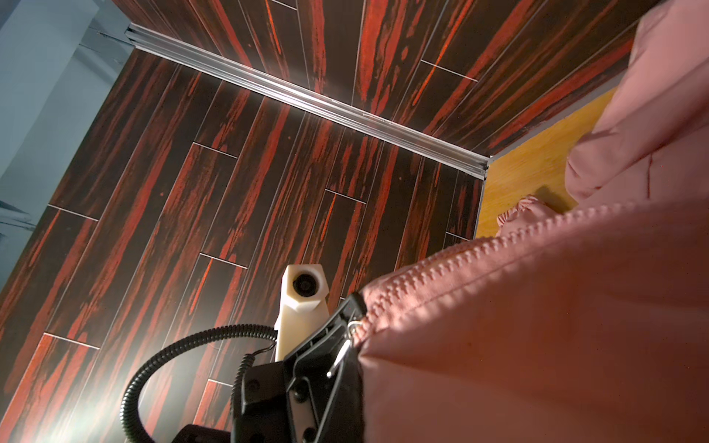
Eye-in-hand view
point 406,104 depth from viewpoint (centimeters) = 56
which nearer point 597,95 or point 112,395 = point 597,95
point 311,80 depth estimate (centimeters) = 58
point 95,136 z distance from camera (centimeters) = 57
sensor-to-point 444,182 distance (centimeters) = 68
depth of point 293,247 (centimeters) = 60
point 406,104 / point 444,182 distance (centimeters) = 23
